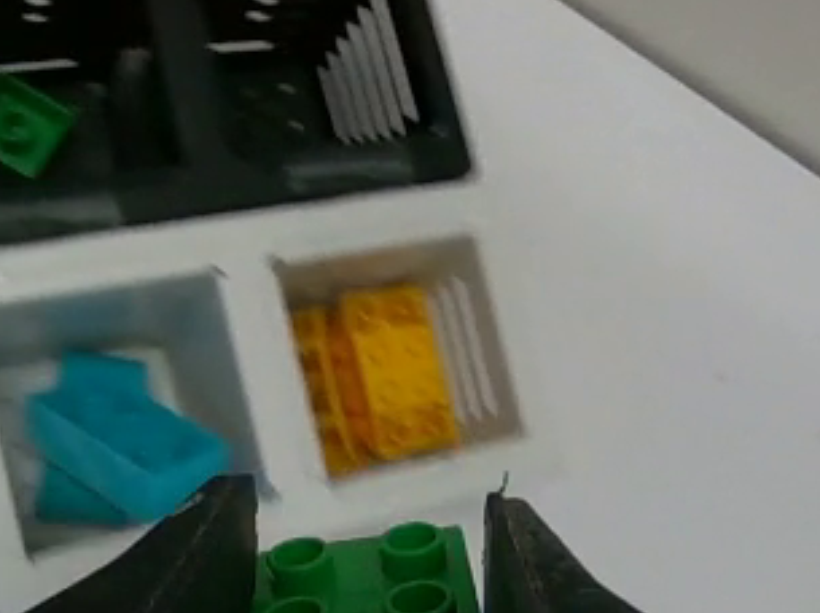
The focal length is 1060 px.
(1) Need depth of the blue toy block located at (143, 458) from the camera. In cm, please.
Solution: 32.6 cm
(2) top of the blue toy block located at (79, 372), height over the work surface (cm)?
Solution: 9.2 cm
